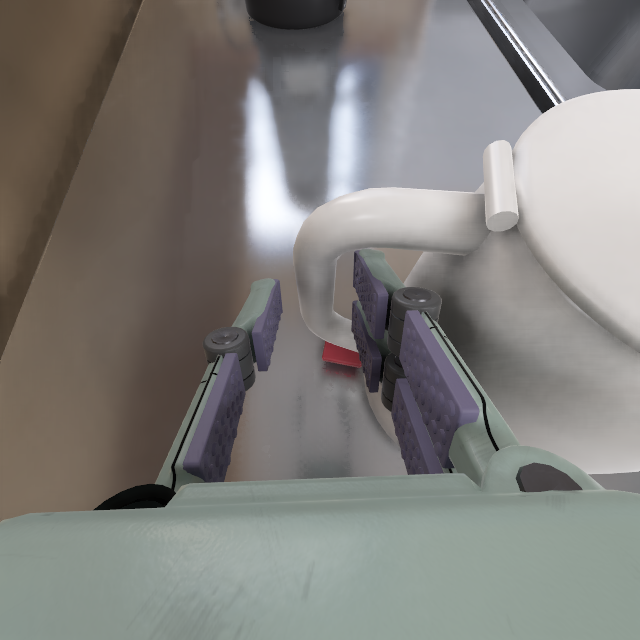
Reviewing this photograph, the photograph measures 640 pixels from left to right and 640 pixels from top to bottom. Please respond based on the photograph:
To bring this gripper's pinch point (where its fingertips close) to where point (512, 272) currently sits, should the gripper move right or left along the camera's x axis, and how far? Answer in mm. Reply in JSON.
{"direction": "right", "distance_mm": 54}

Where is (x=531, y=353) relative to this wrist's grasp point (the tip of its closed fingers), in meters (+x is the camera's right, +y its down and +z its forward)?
(0.060, 0.013, -0.049)

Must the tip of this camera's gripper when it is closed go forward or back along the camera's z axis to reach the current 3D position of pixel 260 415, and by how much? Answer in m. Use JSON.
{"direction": "forward", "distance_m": 0.098}

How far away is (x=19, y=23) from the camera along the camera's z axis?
332 mm

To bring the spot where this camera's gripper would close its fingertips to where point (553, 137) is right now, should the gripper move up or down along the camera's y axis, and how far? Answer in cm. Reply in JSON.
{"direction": "up", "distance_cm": 4.8}

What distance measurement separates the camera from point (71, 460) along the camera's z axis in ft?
0.709

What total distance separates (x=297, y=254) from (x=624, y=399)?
0.107 m

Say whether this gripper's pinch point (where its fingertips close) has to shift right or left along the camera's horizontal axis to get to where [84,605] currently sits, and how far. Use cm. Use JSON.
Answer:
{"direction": "left", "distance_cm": 2.1}

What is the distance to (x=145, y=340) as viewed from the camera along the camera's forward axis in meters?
0.256

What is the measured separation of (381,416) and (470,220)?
15.4 cm

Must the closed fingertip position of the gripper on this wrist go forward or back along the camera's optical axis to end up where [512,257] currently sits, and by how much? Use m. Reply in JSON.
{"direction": "back", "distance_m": 0.051}

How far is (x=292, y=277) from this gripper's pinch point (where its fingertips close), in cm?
15.9

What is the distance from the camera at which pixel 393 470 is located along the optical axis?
0.696 ft

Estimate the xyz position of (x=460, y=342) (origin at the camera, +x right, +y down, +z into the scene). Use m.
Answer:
(0.050, 0.008, 0.103)

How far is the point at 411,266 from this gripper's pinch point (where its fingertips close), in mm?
188

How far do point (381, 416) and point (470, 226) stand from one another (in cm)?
15.3

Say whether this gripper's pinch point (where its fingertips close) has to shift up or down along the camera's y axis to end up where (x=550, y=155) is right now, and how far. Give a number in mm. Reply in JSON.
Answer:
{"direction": "up", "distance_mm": 41}

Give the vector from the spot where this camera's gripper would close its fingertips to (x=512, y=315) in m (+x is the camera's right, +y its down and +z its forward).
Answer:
(0.056, 0.002, -0.048)

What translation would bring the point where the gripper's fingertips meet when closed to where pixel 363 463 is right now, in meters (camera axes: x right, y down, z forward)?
(0.033, 0.110, 0.084)

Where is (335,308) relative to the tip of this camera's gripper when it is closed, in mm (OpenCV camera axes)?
(15, -7, 138)
